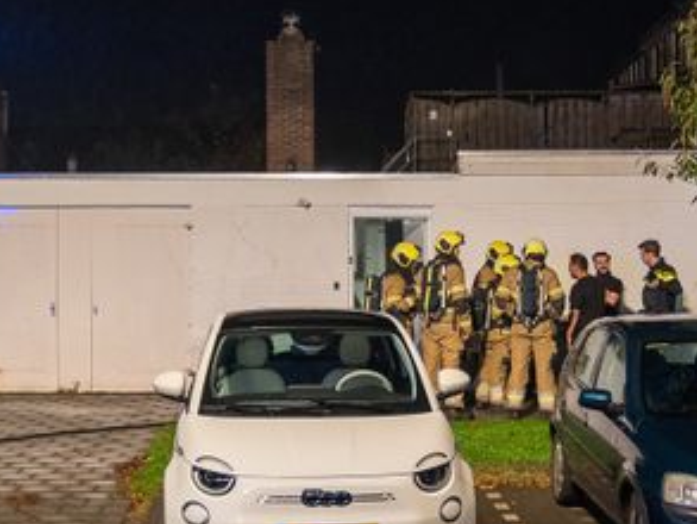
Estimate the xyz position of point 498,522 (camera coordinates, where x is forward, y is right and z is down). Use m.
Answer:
(11.10, 1.14, 1.98)

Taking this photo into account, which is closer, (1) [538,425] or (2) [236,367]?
(2) [236,367]

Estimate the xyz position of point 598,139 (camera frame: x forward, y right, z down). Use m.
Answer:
(26.30, 4.46, -2.18)

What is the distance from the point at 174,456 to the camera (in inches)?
333

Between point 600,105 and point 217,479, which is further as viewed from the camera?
point 600,105

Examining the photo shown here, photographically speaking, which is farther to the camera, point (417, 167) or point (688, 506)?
point (417, 167)

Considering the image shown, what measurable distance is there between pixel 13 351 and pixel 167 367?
2.15 meters

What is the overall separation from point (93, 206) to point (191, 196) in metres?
1.35

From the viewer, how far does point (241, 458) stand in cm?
799

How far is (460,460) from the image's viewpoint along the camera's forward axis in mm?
8407

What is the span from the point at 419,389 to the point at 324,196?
11534 millimetres

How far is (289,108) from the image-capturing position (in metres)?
24.7

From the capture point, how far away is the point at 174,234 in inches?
813

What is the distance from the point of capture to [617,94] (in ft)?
86.3

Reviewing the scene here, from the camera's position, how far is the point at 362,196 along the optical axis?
66.9ft

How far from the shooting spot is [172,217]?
20.6 metres

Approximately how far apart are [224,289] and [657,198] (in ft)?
20.0

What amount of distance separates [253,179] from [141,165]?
13315 mm

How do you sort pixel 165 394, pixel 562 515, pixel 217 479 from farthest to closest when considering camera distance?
pixel 562 515, pixel 165 394, pixel 217 479

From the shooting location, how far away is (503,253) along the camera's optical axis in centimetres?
1840

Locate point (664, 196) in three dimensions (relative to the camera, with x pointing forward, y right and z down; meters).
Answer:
(20.15, 4.34, -0.90)

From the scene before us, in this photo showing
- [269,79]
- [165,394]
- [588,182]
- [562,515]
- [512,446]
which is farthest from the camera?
[269,79]

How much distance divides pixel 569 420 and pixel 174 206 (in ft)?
34.3
